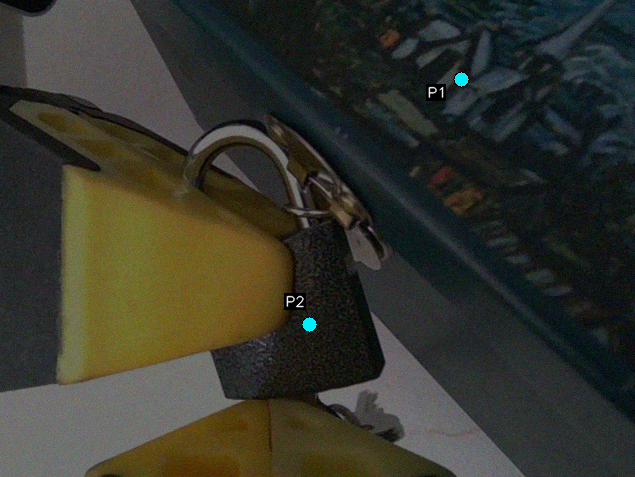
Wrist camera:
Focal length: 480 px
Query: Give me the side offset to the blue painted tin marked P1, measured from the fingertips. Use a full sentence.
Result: Centering the tool tip on the blue painted tin marked P1 calls for a sideways translation of 2.6 cm to the right.
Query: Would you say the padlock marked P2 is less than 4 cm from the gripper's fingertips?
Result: yes
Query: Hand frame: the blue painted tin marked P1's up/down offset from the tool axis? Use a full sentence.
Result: According to the wrist camera, the blue painted tin marked P1 sits relative to the claw's center line at 6.4 cm up.
